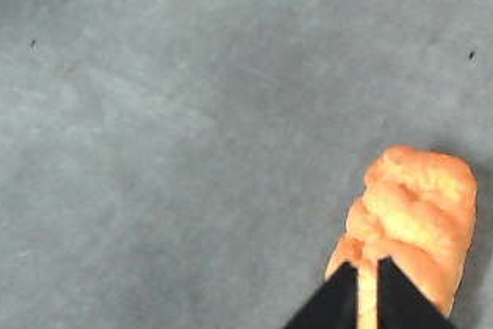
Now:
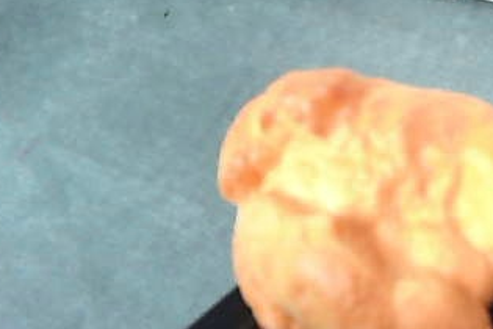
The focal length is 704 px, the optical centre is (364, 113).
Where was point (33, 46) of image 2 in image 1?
out of view
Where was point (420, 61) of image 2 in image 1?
out of view
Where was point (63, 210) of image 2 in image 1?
[99, 121]
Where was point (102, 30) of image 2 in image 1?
out of view
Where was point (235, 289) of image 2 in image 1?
on the gripper
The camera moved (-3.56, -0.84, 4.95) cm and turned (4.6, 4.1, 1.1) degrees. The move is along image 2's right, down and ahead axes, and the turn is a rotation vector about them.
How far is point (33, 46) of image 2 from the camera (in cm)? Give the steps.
Match in image 1: out of view, so can't triangulate
Depth by eye ≈ 43.5 cm
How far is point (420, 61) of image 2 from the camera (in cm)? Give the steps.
Match in image 1: out of view, so can't triangulate
Depth by eye ≈ 36.4 cm
